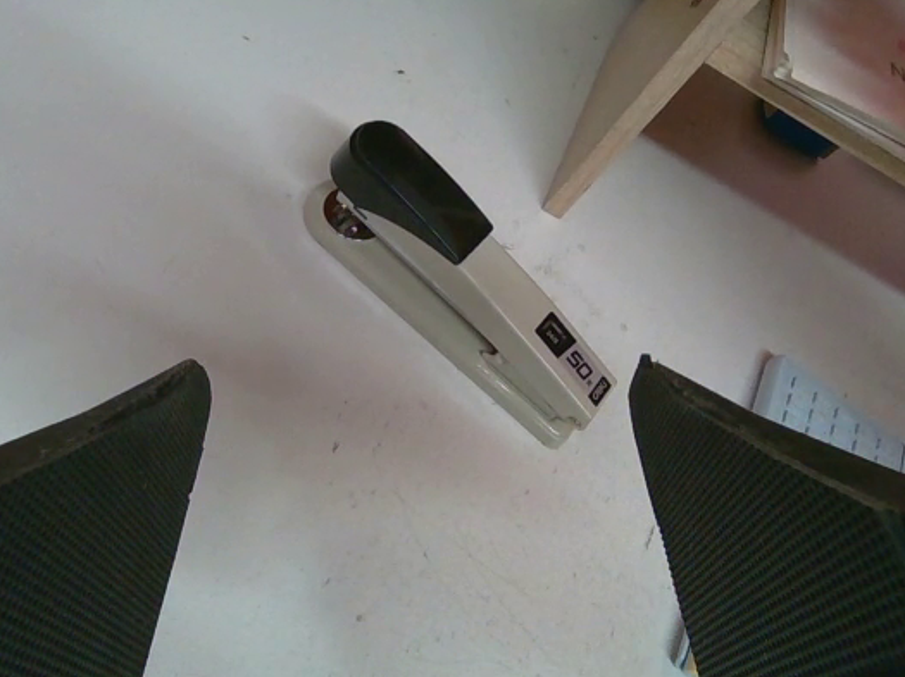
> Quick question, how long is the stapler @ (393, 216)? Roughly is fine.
6 inches
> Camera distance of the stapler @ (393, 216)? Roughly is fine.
10 inches
